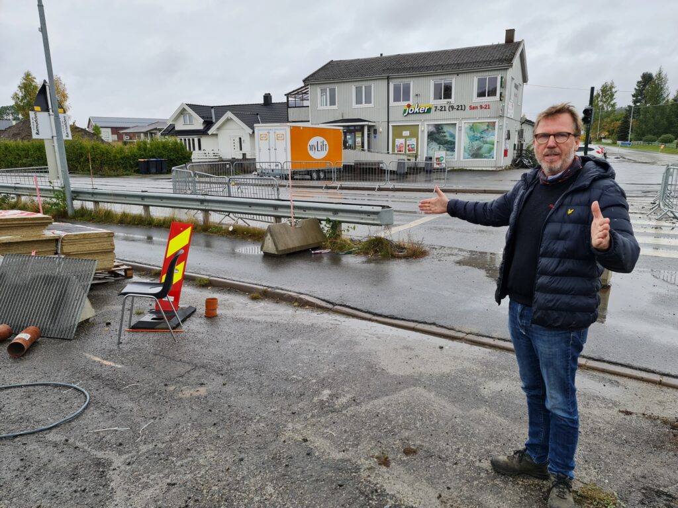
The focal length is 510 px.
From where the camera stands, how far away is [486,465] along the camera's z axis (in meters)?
3.33

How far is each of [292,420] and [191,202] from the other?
30.9 ft

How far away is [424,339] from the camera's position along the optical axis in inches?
219

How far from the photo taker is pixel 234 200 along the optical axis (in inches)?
454

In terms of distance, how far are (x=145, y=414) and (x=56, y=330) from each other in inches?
95.5

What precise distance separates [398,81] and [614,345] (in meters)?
34.0

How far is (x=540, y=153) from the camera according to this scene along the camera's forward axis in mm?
2828

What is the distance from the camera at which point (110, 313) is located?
6.61 metres

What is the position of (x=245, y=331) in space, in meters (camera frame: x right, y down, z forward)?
(-1.09, 0.90, 5.88)

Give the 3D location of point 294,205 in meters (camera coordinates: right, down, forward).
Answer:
(-0.92, -1.01, 10.46)

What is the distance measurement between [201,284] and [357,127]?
31807 mm

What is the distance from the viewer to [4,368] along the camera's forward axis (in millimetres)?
4996

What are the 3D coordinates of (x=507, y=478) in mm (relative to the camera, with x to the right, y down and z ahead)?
(1069, 1426, 3209)

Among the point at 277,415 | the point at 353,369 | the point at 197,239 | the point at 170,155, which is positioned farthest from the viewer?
the point at 170,155

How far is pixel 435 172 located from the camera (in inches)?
1180

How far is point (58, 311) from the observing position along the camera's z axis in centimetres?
593

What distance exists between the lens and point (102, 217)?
45.9 ft

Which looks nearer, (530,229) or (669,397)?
(530,229)

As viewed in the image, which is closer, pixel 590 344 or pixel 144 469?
pixel 144 469

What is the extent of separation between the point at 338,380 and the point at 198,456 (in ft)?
4.86

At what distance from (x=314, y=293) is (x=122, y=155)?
39.0 meters

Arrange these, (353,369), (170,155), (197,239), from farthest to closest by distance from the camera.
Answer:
(170,155) > (197,239) > (353,369)
